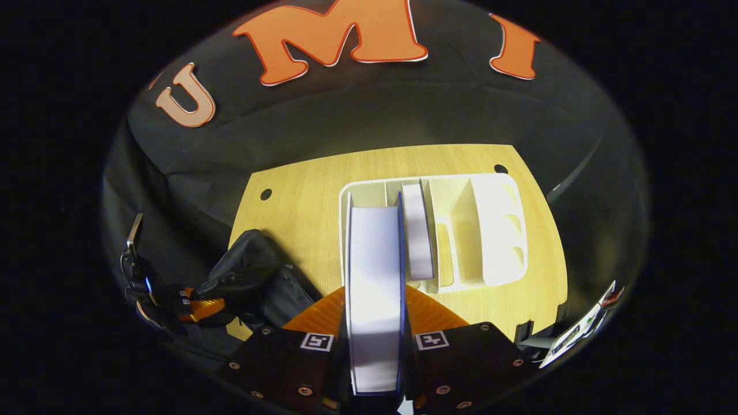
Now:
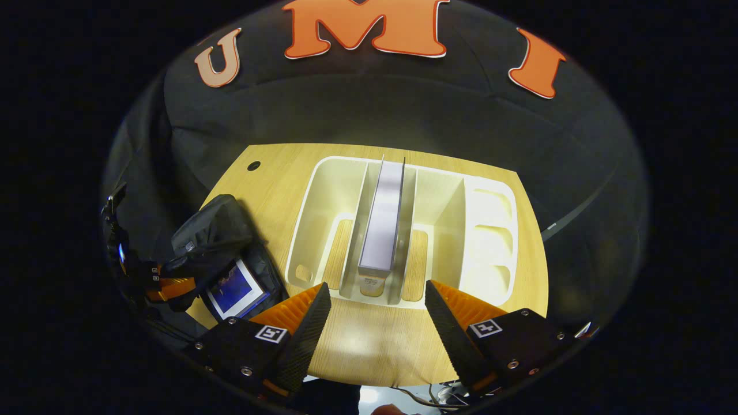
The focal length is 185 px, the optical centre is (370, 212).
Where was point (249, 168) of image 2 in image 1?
[262, 197]
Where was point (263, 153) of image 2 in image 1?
[270, 179]
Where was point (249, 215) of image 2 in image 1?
[276, 242]
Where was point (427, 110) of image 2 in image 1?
[419, 110]
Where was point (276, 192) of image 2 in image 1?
[299, 215]
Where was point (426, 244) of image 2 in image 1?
[447, 234]
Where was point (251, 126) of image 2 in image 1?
[250, 157]
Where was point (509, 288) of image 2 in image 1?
[524, 265]
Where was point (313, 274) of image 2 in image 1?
hidden
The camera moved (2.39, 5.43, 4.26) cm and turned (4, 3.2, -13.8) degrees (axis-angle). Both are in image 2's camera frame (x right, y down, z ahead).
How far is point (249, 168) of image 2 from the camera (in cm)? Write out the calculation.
Same point in image 1: (262, 197)
Lens distortion: too large to triangulate
Estimated depth ≈ 54.5 cm
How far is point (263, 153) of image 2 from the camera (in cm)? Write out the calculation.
Same point in image 1: (270, 179)
Lens distortion: too large to triangulate
Estimated depth ≈ 59.8 cm
